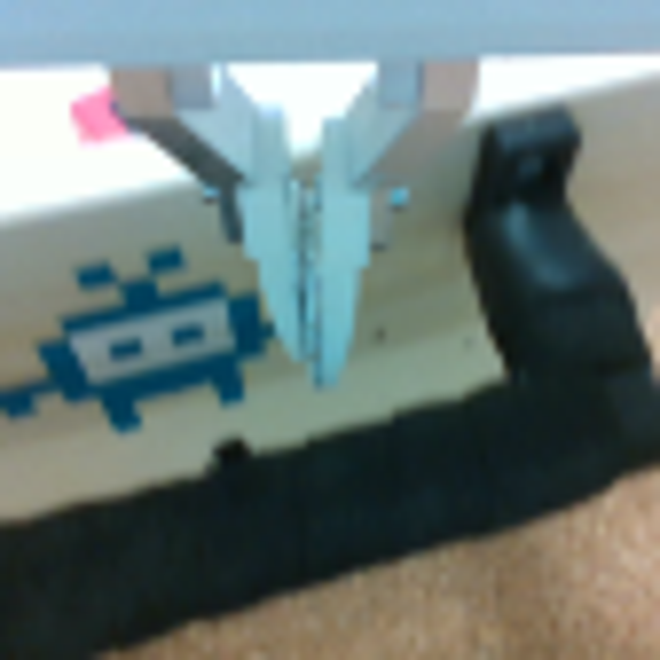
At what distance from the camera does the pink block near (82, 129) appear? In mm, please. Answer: 231mm.
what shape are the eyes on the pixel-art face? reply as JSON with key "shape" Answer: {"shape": "rectangular"}
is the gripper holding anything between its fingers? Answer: no, nothing held
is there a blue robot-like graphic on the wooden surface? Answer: yes, on the left
